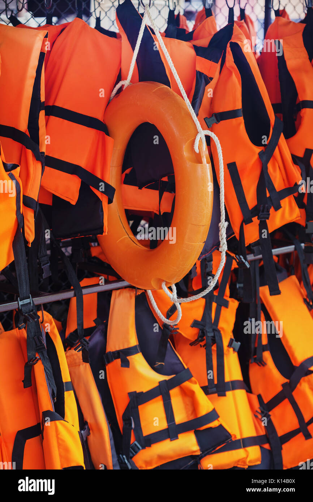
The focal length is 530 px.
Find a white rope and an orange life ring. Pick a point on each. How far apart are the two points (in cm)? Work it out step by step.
White rope: at (195, 146), depth ≈ 143.1 cm
Orange life ring: at (187, 187), depth ≈ 145.8 cm
Offset in the image plane ≈ 11.1 cm
Depth offset = 145.8 - 143.1 = 2.7 cm
Distance = sqrt(offset in the image plane^2 + depth offset^2) = sqrt(11.1^2 + 2.7^2) = 11.4 cm
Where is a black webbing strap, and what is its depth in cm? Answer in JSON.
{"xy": [28, 306], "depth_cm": 159.9}
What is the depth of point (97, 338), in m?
1.979
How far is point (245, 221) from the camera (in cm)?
189.7
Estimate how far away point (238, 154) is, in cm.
185.0
